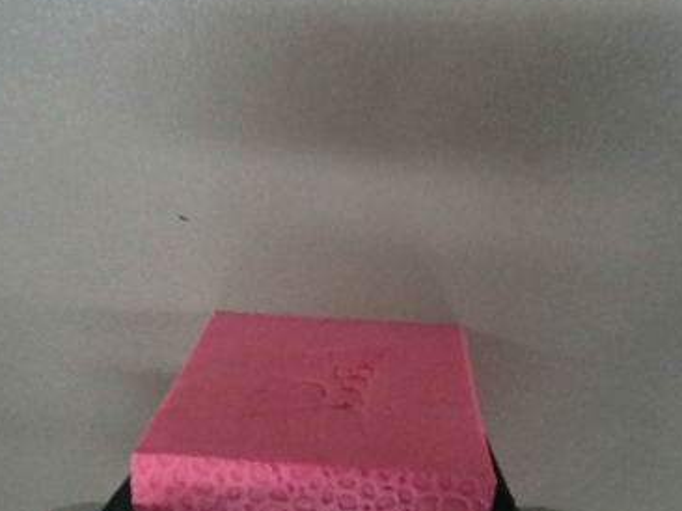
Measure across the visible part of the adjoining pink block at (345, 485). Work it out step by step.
Real size ~ 6.1 cm
Opposite edges: (133, 485), (494, 485)
Size in pixels = 494 - 133 = 361 px
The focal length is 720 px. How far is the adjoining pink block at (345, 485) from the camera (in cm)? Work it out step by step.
Depth = focal length * real size / size in pixels = 720 * 6.1 / 361 = 12.2 cm
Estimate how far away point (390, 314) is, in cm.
17.3
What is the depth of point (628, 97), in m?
0.158
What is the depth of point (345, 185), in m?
0.165
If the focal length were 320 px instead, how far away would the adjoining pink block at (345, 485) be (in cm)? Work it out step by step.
Depth = focal length * real size / size in pixels = 320 * 6.1 / 361 = 5.4 cm
